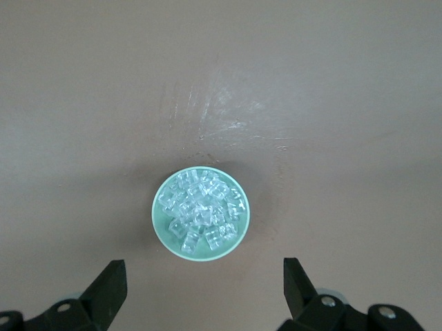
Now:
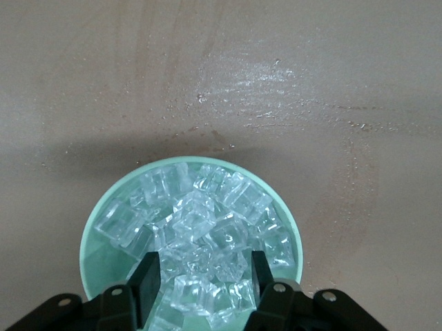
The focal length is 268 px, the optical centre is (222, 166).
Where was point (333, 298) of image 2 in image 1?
on the gripper
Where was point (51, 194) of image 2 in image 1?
[128, 189]
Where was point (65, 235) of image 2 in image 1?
[135, 210]
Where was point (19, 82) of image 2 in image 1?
[114, 135]
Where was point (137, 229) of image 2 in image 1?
[174, 201]
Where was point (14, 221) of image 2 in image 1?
[110, 204]
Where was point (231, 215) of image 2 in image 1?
[217, 193]
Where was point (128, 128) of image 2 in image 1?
[166, 155]
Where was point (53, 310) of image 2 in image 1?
on the gripper
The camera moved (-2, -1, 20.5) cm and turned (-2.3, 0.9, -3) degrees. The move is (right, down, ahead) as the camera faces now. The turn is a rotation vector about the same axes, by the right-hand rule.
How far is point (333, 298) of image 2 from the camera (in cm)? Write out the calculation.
Match in image 1: it moves with the camera, so can't triangulate
Depth by eye ≈ 10.2 cm
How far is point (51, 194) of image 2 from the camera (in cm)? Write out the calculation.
Match in image 1: (128, 189)
Lens distortion: small
Corrected for the turn = (128, 189) rotated by (2.3, -0.9, 3) degrees = (123, 173)
Parallax in x = 123 - 51 = 72 px
Pixels from centre = 123 - 222 = -99 px
Depth = (focal length × move right - pixels from centre × move ahead) / parallax = (268 × (-2) - (-99) × 20.5) / 72 = (-536 - (-2029.5)) / 72 = 1493.5 / 72 = 20.7 cm
